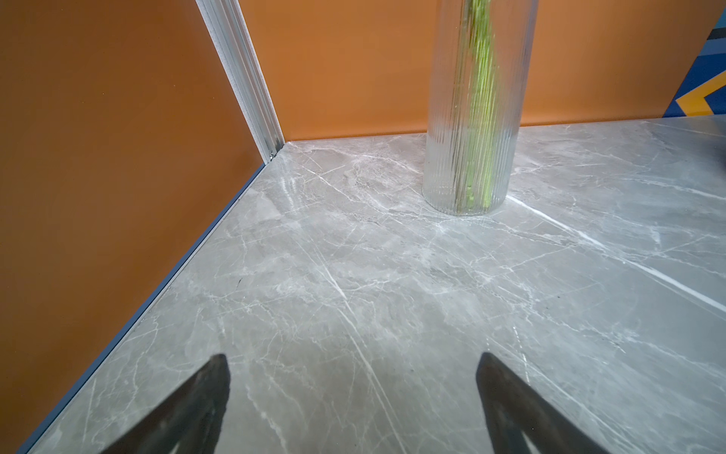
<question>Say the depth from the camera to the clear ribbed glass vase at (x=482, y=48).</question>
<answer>188 millimetres</answer>
